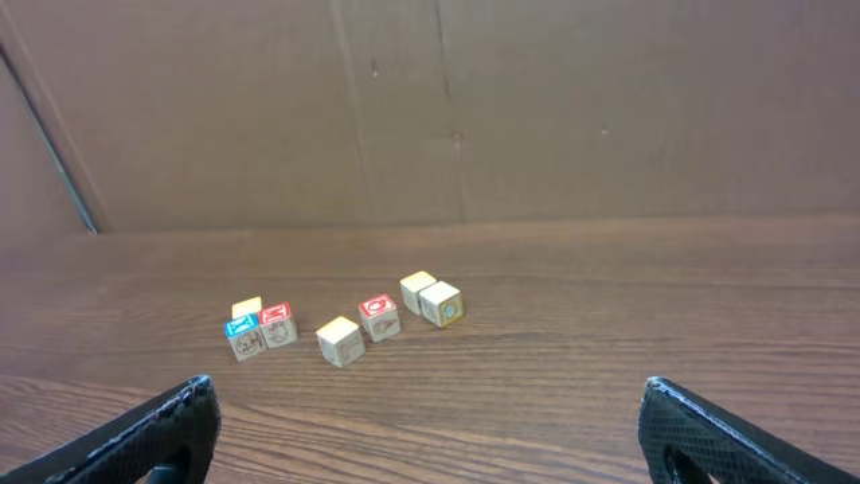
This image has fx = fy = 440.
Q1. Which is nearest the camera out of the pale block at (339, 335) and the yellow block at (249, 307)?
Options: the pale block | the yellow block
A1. the pale block

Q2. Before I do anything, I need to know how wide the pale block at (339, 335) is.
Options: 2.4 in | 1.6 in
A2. 1.6 in

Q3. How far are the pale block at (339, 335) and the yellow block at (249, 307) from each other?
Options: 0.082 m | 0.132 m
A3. 0.132 m

